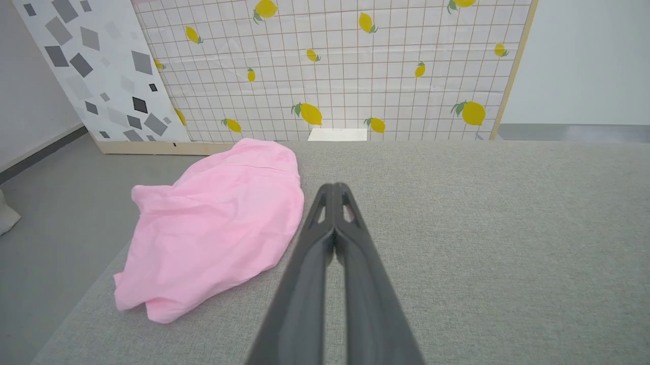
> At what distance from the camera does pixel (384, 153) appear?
Approximately 42.3 cm
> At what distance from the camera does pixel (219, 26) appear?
Approximately 84.6 cm
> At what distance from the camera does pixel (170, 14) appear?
Approximately 84.1 cm
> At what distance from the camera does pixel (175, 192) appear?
Approximately 28.5 cm
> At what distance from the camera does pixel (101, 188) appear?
Approximately 109.4 cm
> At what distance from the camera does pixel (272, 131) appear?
Approximately 106.5 cm
